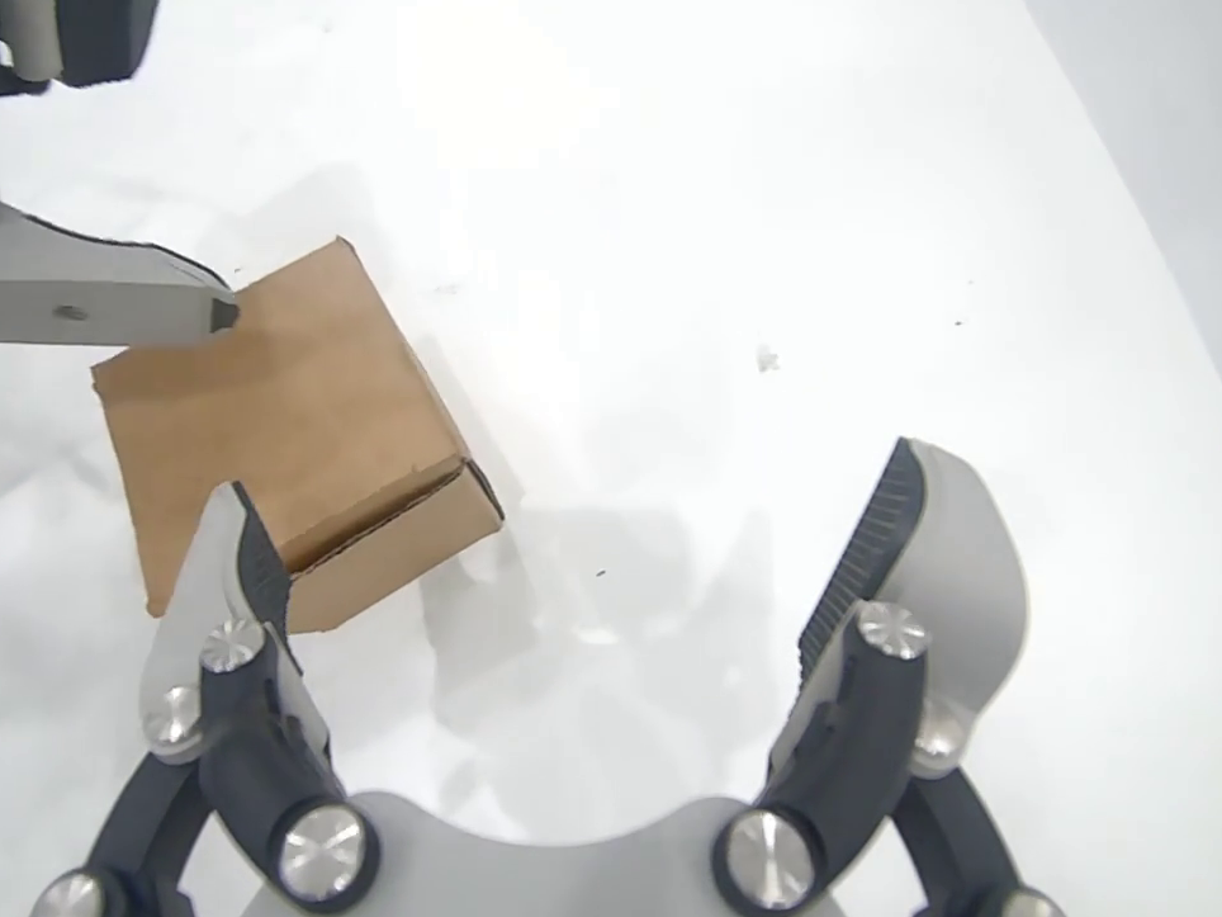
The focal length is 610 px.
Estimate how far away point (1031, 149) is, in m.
0.262
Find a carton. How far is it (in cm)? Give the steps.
Pixel: (289, 411)
Opposite edges: (136, 538), (431, 383)
Span in pixels = sqrt((431 - 136)^2 + (538 - 383)^2) = 333 px
Real span ≈ 8.3 cm
Depth = focal length * real span / span in pixels = 610 * 8.3 / 333 = 15.2 cm
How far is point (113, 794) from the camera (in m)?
0.204
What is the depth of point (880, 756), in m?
0.060
